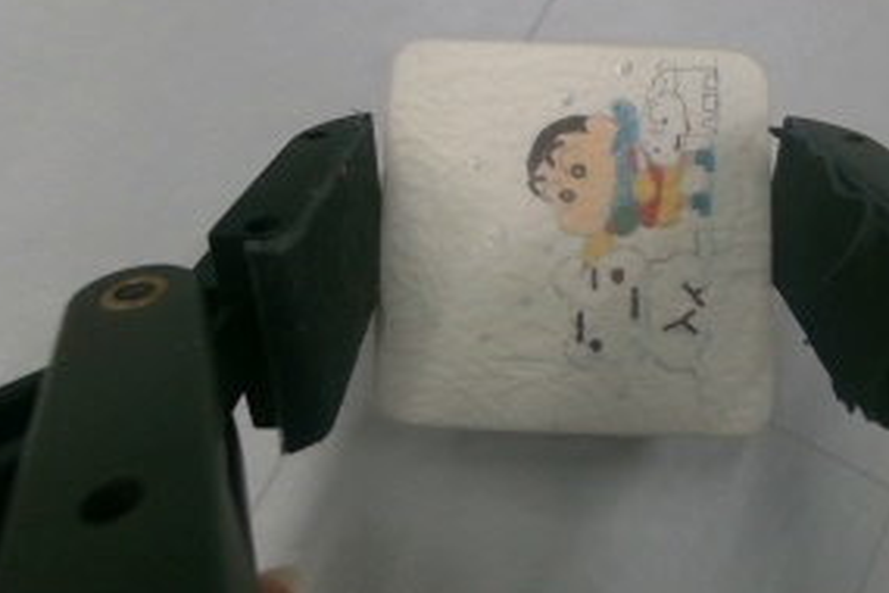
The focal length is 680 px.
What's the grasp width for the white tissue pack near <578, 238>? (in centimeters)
Around 5.4 centimeters
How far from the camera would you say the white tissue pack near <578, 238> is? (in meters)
Around 0.092 meters
